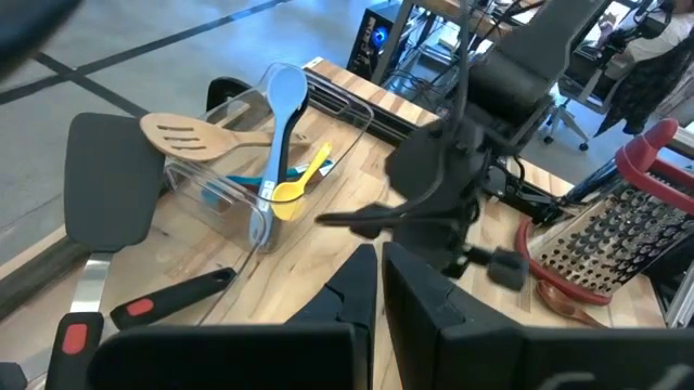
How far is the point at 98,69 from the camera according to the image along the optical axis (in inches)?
72.47

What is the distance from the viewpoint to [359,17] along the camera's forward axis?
11.798ft

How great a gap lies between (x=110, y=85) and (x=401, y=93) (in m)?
1.756

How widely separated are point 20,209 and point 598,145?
389.3cm

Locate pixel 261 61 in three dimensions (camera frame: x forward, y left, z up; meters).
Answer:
(2.405, 0.600, 0.944)

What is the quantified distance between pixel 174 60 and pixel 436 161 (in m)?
2.297

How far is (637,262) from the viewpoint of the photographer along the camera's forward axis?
45.8cm

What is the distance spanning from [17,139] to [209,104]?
1370mm

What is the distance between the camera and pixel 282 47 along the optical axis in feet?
8.631

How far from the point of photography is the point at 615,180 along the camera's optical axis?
43.5 cm

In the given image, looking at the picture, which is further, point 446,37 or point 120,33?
point 446,37

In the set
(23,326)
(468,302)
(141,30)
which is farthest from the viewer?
(141,30)

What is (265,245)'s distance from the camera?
0.414 metres

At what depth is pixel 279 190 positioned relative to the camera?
0.426 meters

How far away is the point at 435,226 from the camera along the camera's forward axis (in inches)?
11.81

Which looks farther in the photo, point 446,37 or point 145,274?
point 446,37

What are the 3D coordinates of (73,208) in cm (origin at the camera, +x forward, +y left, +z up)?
(29.4, 23.4, -0.9)
